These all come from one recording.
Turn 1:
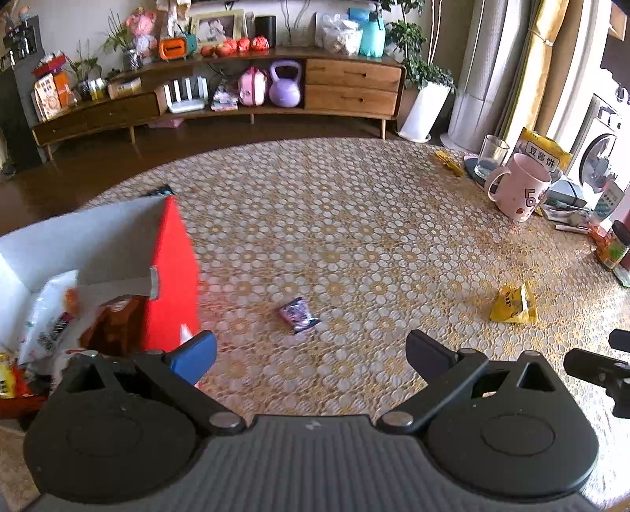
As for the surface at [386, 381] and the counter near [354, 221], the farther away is the counter near [354, 221].
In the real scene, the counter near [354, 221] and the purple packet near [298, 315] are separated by 166 mm, point to point.
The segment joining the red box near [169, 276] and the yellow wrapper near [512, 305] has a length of 351 mm.
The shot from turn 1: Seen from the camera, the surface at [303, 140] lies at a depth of 535 mm.
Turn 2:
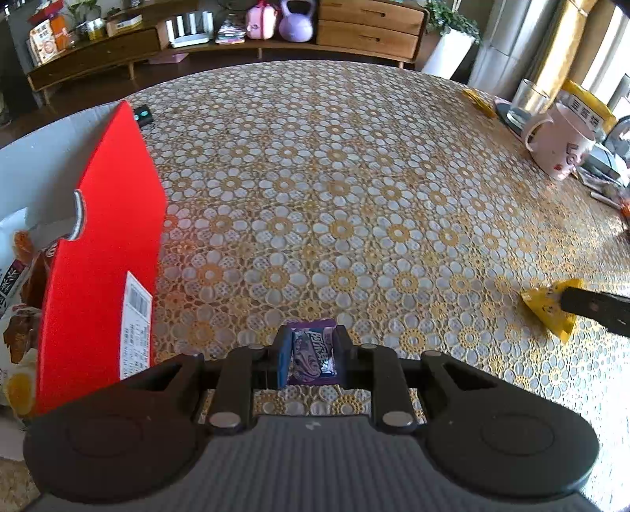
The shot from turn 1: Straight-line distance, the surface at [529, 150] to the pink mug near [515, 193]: 104 mm.
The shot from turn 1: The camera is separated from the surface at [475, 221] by 408 mm.
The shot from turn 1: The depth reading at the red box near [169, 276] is 212 mm.
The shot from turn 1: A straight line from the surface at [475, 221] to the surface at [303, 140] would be 346 mm long.
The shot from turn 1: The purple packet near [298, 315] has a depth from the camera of 283 mm.
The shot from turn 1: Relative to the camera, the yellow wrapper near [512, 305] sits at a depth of 280 mm.
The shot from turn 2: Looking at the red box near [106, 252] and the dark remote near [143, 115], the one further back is the dark remote.
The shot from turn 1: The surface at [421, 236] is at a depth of 379 mm.
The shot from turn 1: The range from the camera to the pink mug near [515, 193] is 391 mm.
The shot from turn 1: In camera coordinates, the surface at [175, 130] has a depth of 1613 mm.
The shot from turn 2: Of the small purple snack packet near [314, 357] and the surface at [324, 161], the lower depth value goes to the small purple snack packet near [314, 357].
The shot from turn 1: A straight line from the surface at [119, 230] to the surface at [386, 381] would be 301 mm long.
